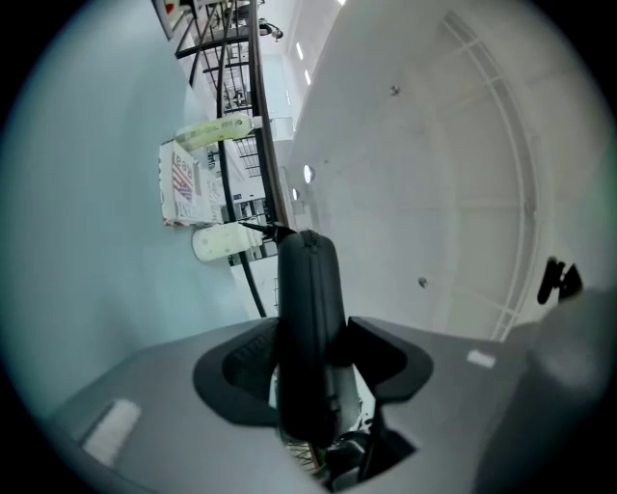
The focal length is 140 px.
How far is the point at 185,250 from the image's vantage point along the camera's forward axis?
0.868 feet

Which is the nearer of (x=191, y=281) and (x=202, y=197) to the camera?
(x=191, y=281)

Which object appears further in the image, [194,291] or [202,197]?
[202,197]

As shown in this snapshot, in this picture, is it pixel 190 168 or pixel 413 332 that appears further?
pixel 190 168

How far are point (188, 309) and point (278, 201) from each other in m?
0.532

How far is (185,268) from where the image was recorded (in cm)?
25.2

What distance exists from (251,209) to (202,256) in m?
8.043

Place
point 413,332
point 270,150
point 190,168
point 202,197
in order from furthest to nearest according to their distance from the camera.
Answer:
point 270,150 → point 202,197 → point 190,168 → point 413,332

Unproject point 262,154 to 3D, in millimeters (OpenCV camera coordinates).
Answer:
(-238, -427, 590)

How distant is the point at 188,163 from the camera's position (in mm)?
250

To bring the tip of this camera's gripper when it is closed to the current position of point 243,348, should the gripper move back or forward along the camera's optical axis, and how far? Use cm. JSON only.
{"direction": "back", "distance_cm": 4.6}

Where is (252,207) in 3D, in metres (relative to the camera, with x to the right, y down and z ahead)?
(-3.358, -2.113, 7.409)

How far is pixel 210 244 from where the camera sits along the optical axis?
304 millimetres

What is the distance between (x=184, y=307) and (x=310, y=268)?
291mm

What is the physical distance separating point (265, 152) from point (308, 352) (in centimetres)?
74.4

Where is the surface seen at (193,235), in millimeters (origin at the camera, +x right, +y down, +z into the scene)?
(-304, -28, 305)

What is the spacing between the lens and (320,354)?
89 millimetres

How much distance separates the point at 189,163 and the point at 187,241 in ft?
0.616

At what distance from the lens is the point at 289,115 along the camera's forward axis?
4.215 metres

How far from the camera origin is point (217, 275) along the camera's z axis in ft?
1.314

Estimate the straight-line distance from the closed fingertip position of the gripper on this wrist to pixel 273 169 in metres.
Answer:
0.672

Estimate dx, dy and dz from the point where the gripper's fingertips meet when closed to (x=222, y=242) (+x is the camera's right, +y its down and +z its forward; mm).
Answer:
(-226, -63, 203)

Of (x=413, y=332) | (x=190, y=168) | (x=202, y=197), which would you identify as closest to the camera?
(x=413, y=332)

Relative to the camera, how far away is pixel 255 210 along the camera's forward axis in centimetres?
749.0

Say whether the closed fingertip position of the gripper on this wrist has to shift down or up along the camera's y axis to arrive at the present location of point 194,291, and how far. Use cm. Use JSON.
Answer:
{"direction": "down", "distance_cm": 4.7}

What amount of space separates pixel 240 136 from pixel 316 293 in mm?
430

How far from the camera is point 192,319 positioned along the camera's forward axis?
22.5 cm
